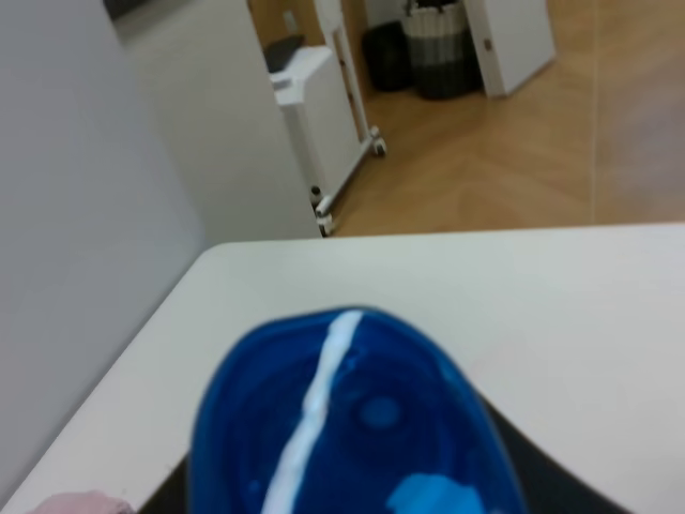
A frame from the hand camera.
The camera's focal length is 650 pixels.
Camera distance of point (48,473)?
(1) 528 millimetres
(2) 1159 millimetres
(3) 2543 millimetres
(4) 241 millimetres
1
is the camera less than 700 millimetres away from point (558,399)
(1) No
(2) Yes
2
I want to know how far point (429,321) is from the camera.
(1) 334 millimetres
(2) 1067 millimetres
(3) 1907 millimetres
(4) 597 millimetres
4
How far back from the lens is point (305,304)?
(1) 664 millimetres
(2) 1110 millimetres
1
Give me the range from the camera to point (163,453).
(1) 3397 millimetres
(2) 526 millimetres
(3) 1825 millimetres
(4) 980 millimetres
2
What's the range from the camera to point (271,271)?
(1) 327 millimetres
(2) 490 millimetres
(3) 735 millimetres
3
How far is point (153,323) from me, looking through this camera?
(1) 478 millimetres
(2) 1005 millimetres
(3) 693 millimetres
3
